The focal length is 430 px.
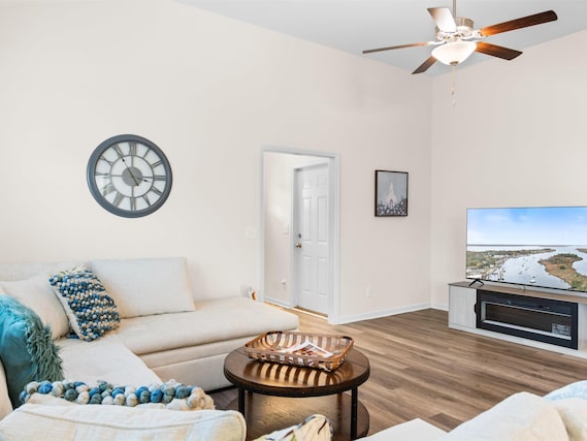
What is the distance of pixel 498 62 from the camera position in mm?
5024

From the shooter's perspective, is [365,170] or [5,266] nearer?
[5,266]

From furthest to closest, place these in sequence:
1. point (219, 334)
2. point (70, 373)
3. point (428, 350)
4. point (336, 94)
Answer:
point (336, 94), point (428, 350), point (219, 334), point (70, 373)

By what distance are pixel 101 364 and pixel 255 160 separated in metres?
2.59

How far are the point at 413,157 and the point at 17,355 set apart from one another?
5.08 m

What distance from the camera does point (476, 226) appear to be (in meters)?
4.74

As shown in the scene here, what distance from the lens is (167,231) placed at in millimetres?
3808

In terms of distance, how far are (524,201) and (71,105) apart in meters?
4.68

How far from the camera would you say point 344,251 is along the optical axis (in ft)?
16.4

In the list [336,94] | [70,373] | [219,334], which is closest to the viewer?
[70,373]

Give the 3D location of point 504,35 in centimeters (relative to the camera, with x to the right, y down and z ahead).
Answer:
(221, -193, 445)

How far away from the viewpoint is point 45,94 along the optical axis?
3.29 meters

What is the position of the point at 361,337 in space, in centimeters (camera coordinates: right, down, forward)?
(71, 121, 441)

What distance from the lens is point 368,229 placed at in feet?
17.1

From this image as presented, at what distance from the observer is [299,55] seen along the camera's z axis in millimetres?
4598

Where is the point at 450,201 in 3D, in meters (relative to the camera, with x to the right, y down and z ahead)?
(2.07, -0.25, 5.62)

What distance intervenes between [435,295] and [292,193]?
242 centimetres

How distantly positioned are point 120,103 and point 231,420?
11.3 feet

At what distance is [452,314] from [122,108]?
3.96 meters

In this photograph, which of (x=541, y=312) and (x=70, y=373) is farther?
(x=541, y=312)

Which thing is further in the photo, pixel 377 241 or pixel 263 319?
pixel 377 241

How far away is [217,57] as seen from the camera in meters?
4.08

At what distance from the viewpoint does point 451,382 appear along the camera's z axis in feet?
10.5
